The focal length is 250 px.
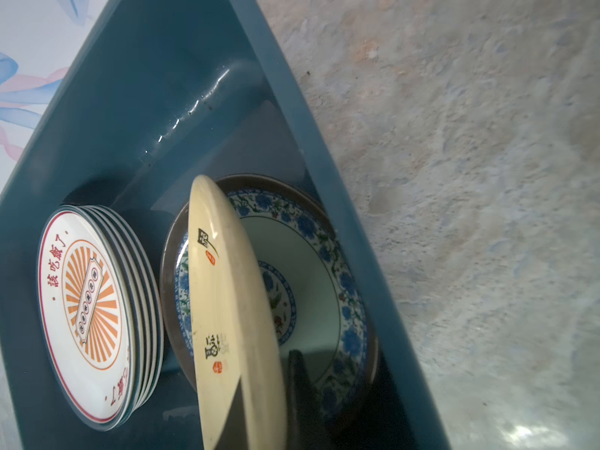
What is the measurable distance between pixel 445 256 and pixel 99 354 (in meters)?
0.284

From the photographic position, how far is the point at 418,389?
74 mm

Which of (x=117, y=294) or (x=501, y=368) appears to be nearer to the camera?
(x=501, y=368)

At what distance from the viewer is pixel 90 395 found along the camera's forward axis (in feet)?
0.691

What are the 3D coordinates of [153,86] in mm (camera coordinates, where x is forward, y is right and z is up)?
(157, -98, 86)

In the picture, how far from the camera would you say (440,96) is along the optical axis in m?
0.131

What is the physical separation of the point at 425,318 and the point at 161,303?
0.569 feet

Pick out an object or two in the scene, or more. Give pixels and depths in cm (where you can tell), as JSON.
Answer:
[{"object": "blue floral plate", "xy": [311, 265], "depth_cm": 14.2}, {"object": "pale yellow plate", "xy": [230, 291]}]

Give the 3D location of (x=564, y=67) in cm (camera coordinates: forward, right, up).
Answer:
(11.6, 10.3, 5.8)

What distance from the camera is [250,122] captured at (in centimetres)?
16.7

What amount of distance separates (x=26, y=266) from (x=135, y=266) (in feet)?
0.608

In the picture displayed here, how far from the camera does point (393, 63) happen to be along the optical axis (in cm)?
13.7

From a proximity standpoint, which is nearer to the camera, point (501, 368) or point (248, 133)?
point (501, 368)

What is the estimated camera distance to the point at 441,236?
0.443ft

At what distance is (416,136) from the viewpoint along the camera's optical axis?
0.136 meters

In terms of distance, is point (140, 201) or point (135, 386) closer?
point (135, 386)

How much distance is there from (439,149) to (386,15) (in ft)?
0.230

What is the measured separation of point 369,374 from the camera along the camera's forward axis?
127 millimetres
